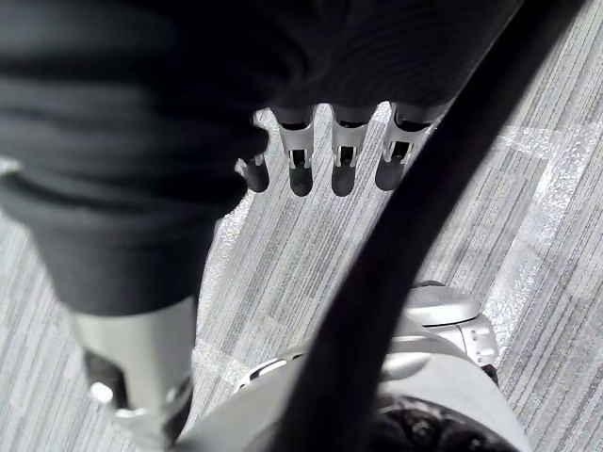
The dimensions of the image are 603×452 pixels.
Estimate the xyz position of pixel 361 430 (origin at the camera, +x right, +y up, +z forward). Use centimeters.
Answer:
(1.5, -4.2, 6.1)

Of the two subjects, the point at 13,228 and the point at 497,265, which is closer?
the point at 497,265

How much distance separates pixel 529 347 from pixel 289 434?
608 millimetres

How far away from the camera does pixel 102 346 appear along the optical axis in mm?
63

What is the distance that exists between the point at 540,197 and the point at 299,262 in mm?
458

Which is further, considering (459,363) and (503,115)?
(459,363)

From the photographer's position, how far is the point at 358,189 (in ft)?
1.923

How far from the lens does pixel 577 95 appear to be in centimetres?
50.6

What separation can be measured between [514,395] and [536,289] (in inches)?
7.38

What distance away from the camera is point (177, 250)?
2.37 inches

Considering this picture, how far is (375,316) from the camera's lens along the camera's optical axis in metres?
0.066

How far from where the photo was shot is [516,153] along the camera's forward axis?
0.524 metres

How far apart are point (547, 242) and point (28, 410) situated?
1.296m

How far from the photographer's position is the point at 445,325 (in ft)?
0.862

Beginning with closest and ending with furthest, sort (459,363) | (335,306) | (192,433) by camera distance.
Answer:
(335,306), (192,433), (459,363)

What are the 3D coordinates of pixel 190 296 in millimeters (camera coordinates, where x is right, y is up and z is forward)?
(-25, -14, 69)

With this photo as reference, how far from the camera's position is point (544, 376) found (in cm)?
47.7

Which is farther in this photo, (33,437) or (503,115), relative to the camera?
(33,437)

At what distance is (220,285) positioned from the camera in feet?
2.134

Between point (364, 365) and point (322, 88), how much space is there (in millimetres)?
70

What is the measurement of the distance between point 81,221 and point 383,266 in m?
0.062

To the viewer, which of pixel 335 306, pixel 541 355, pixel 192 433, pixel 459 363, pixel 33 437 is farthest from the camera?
pixel 33 437

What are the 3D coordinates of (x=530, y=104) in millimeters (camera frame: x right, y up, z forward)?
(442, 247, 526)
